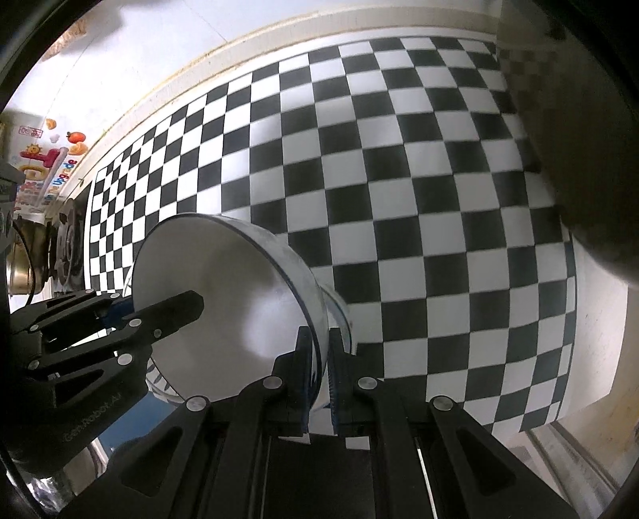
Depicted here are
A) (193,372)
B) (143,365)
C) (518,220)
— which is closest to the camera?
(143,365)

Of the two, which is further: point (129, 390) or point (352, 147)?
point (352, 147)

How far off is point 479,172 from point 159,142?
1.535 feet

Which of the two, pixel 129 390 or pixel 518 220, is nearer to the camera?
pixel 129 390

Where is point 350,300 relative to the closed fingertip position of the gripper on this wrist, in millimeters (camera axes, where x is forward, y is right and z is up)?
(96, 28, 10)

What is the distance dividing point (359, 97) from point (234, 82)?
0.651ft

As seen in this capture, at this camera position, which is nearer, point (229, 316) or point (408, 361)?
point (229, 316)

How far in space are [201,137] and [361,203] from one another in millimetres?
250

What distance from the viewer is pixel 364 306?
0.22m

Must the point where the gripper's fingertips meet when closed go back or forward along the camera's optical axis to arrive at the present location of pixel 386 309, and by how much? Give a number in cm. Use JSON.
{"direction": "forward", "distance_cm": 8.6}

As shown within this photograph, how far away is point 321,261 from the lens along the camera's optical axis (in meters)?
0.23

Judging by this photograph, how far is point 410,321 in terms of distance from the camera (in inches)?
8.23

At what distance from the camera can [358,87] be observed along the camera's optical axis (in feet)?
0.71

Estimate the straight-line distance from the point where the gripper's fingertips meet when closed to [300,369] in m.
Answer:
0.05

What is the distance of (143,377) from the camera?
6.7 cm

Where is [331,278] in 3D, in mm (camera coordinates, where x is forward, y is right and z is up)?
(230, 12, -7)

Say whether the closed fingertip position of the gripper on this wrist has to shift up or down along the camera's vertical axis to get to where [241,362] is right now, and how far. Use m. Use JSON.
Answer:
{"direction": "down", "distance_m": 0.022}

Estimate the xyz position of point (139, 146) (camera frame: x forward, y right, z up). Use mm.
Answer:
(335, -350, 245)

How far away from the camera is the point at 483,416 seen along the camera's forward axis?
183mm

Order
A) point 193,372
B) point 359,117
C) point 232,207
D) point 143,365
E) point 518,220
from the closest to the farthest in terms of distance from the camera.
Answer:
point 143,365, point 193,372, point 518,220, point 359,117, point 232,207

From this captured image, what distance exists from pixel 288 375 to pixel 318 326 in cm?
2.5

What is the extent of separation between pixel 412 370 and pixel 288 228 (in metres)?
0.19

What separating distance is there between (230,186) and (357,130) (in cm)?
15.7

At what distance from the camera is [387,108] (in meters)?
0.21

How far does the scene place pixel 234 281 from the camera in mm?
139

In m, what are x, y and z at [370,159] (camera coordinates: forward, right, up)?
(0.217, 0.050, 0.109)

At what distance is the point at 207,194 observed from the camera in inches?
10.79
